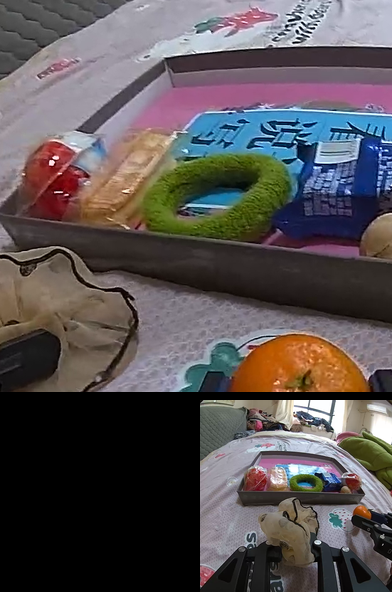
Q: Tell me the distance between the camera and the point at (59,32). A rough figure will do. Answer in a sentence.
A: The depth of the point at (59,32) is 95 centimetres.
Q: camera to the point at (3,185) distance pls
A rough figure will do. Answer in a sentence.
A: The depth of the point at (3,185) is 35 centimetres.
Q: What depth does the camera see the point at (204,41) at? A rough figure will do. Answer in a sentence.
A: Looking through the camera, the point at (204,41) is about 51 centimetres away.
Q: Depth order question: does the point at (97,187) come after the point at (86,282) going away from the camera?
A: Yes
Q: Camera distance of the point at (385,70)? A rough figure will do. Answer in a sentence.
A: Along the camera's viewing axis, the point at (385,70) is 31 centimetres out.
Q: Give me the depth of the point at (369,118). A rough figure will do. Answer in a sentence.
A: The point at (369,118) lies at roughly 28 centimetres from the camera.
